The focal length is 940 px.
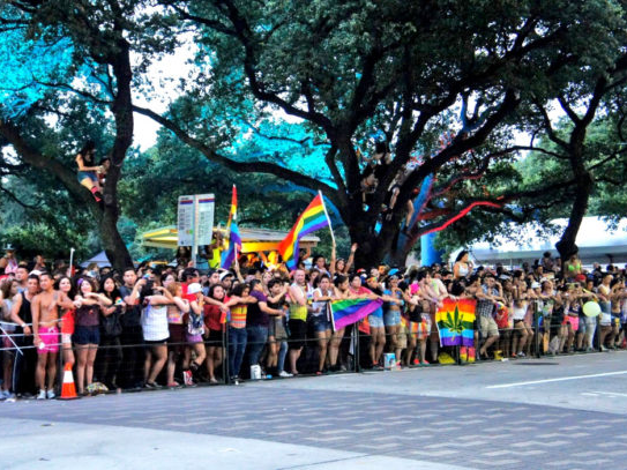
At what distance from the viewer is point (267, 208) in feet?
133

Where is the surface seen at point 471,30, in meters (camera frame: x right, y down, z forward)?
(3.54, -4.58, 21.27)

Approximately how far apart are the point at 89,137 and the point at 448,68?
11283 millimetres

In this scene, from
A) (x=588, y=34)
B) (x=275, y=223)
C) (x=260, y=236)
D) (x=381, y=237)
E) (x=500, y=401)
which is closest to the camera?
(x=500, y=401)

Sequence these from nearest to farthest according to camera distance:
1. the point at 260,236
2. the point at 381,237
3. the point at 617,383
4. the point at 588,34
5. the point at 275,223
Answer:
the point at 617,383, the point at 588,34, the point at 381,237, the point at 260,236, the point at 275,223

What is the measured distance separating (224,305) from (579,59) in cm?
1292

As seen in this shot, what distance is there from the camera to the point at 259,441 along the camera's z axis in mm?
9215

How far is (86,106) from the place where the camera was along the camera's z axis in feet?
94.1

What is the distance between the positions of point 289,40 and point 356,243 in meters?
5.89

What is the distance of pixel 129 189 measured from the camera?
35938 millimetres

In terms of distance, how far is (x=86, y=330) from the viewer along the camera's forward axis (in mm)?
13637

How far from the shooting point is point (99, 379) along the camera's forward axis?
14186 mm

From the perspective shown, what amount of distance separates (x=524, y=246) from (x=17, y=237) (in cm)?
2106

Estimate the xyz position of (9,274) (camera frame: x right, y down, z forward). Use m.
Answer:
(-4.94, 0.64, 15.22)

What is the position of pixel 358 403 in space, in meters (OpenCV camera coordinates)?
(0.59, 2.20, 12.33)

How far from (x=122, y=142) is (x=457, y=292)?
356 inches

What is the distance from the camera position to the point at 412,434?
9.76m

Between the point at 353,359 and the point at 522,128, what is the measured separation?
59.0 ft

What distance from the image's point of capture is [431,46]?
2170 cm

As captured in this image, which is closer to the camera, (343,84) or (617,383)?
(617,383)

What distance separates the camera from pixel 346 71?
74.1ft

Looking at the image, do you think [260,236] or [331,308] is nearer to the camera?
[331,308]

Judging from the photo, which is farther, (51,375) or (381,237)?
(381,237)
